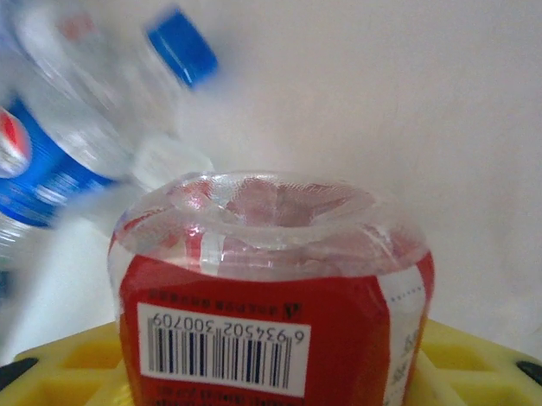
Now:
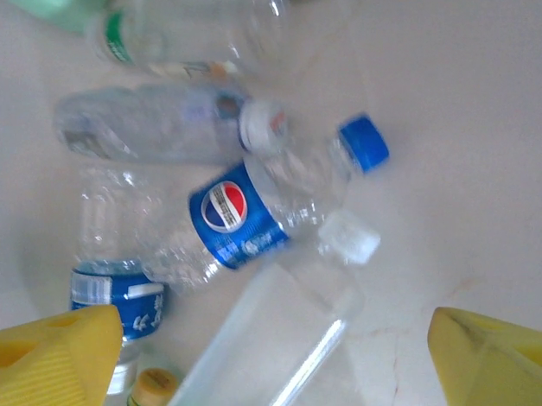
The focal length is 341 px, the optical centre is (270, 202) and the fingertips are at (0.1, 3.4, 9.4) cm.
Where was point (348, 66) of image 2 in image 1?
out of view
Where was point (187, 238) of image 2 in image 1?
out of view
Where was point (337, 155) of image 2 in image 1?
[156, 68]
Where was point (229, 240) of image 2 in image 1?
[15, 187]
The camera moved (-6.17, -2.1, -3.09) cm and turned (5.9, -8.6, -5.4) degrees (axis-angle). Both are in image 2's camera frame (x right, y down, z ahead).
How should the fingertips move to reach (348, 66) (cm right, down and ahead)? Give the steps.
Same point in image 1: out of view, so can't triangulate
Estimated depth ≈ 21.7 cm
Right of the camera = (x - centre x) * depth / focal length = (348 - 270) * 21.7 / 341 = 5.0 cm
Down from the camera = (y - centre y) * depth / focal length = (66 - 202) * 21.7 / 341 = -8.7 cm
From the fingertips = (right, down, depth) - fingertips = (5.0, -8.7, 21.7) - (0.1, 3.4, 9.4) = (4.9, -12.1, 12.3) cm
If I closed now, would that point be between the fingertips? no
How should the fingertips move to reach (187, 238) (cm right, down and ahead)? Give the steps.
Same point in image 1: out of view, so can't triangulate
Estimated depth ≈ 19.2 cm
Right of the camera = (x - centre x) * depth / focal length = (187 - 270) * 19.2 / 341 = -4.7 cm
Down from the camera = (y - centre y) * depth / focal length = (238 - 202) * 19.2 / 341 = 2.0 cm
From the fingertips = (right, down, depth) - fingertips = (-4.7, 2.0, 19.2) - (0.1, 3.4, 9.4) = (-4.8, -1.4, 9.8) cm
If I closed now, would that point be between the fingertips? no
